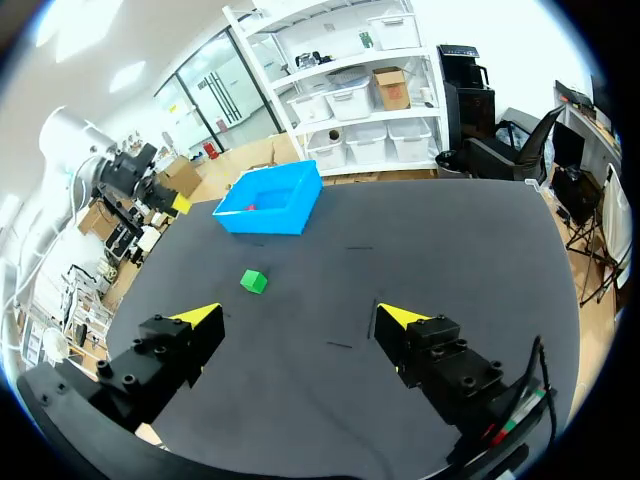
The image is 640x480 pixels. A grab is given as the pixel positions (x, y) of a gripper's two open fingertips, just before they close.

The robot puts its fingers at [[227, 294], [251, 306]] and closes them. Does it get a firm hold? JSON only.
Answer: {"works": false, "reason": "misses"}

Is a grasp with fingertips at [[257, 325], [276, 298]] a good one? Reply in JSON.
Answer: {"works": false, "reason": "misses"}

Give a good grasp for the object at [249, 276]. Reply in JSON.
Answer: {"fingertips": [[237, 290], [277, 276]]}

